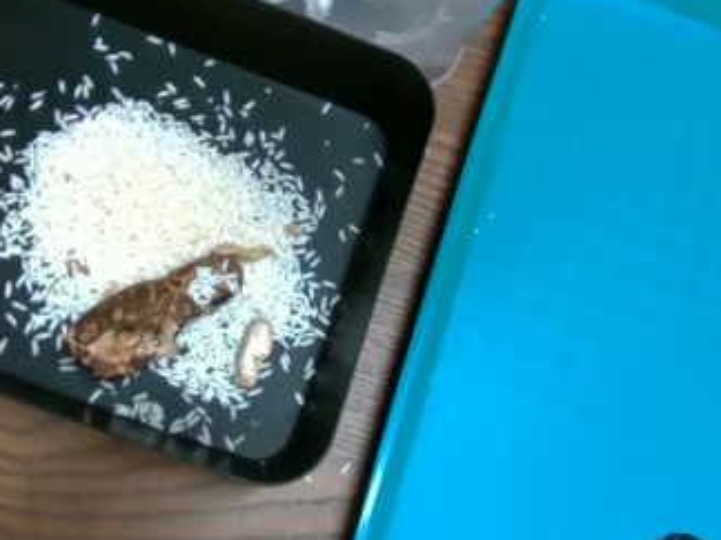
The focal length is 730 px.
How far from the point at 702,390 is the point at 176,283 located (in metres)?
0.245

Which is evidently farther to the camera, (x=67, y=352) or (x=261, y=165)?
(x=261, y=165)

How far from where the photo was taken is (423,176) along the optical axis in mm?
344

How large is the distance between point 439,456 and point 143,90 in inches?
8.14

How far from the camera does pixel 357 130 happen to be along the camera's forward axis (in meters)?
0.339

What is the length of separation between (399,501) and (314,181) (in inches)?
5.67

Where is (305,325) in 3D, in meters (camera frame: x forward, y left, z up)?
(0.308, 0.024, -0.024)

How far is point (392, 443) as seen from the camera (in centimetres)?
29.7

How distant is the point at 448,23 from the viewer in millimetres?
319

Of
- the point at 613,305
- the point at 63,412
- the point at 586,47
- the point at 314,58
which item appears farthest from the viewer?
the point at 586,47

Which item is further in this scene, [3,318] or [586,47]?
[586,47]

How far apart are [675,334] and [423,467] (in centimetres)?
13.9

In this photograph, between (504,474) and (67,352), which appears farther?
(504,474)

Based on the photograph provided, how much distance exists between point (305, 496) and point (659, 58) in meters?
0.286

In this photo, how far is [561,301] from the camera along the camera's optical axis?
1.119 feet

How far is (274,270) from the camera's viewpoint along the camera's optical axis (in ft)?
1.020

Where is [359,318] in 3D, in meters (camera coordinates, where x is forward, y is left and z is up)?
(0.298, 0.001, -0.020)

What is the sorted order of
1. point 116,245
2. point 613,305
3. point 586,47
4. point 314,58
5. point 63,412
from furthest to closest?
1. point 586,47
2. point 613,305
3. point 314,58
4. point 116,245
5. point 63,412

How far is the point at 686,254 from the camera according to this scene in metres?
0.363

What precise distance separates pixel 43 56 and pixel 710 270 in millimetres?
327

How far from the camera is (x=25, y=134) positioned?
30.3 centimetres

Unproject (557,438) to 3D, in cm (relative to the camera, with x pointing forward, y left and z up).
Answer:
(32.3, -8.6, -7.5)

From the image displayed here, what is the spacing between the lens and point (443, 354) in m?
0.321
